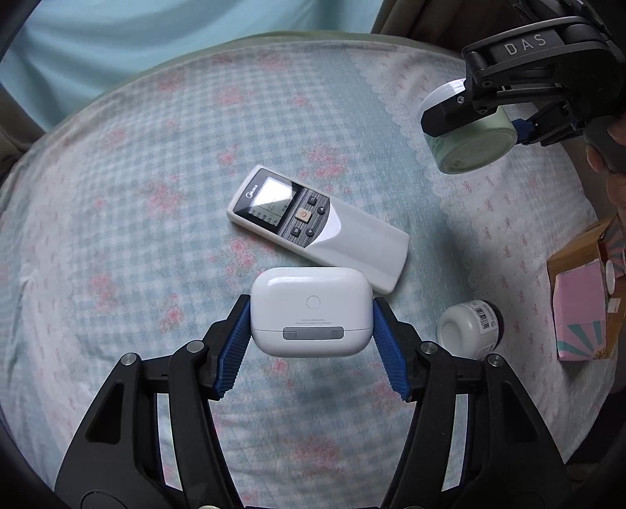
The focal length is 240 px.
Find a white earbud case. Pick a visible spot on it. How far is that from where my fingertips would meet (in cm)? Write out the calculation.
Where the fingertips would meet: at (312, 302), depth ≈ 13.1 cm
White earbud case: at (311, 311), depth ≈ 9.9 cm
Forward = object depth - fingertip depth = 9.9 - 13.1 = -3.2 cm
Right of the fingertips ≈ 0.0 cm
Down from the fingertips ≈ -0.4 cm
Total distance = √(forward² + right² + down²) = √((-3.2)² + 0.0² + (-0.4)²) = 3.2 cm
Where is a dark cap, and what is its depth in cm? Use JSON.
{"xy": [500, 322], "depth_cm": 15.0}
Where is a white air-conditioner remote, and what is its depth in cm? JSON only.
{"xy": [317, 229], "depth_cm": 19.5}
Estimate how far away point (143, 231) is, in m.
0.194
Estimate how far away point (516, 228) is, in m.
0.235
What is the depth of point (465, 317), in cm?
15.7
